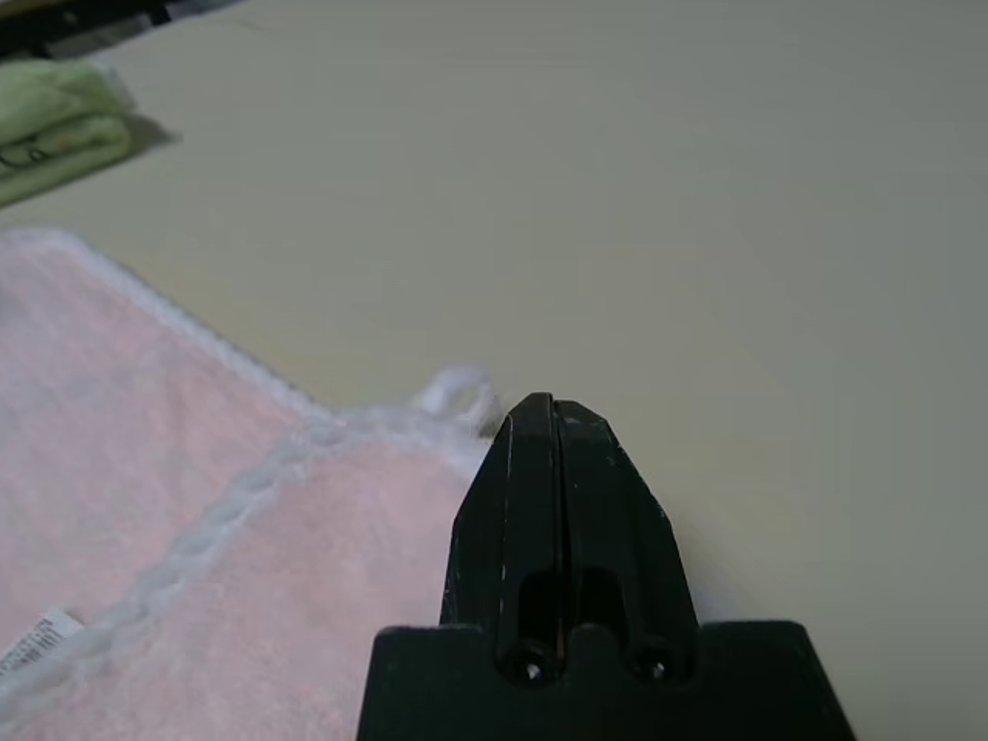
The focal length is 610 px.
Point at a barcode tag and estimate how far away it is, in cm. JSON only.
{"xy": [56, 625], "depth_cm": 15.0}
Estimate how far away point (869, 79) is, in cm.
35.7
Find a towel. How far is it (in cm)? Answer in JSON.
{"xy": [64, 108], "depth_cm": 34.6}
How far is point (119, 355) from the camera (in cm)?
22.1
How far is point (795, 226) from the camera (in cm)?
25.7
